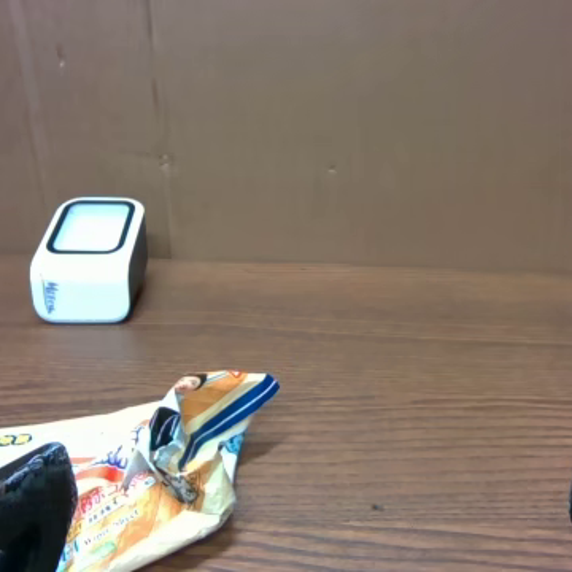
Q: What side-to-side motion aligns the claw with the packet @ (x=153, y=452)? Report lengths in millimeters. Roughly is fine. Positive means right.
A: -90
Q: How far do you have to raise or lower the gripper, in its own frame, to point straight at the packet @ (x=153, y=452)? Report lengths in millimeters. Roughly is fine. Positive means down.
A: 124
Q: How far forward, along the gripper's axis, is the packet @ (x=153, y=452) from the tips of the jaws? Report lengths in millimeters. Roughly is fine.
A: 140
